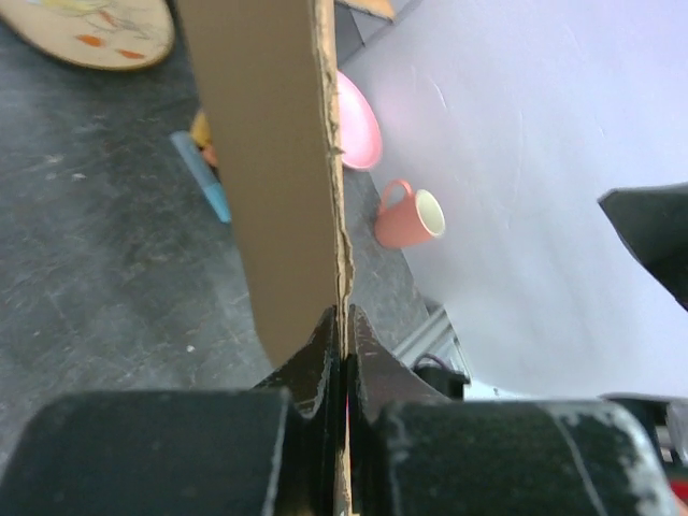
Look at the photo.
[INFO] the surface at 507,67 observed depth: 26.1 inches
[INFO] estimated depth of the surface at 554,227: 26.9 inches
[INFO] estimated depth of the surface at 577,95: 24.2 inches
[INFO] lens-to-surface at 409,416 distance: 1.3 inches
[INFO] sensor-to-surface at 649,42 distance: 21.7 inches
[INFO] dist the surface at 507,67 to the surface at 409,416: 29.4 inches
[INFO] spatial distance the surface at 672,211 to the surface at 139,36: 22.0 inches
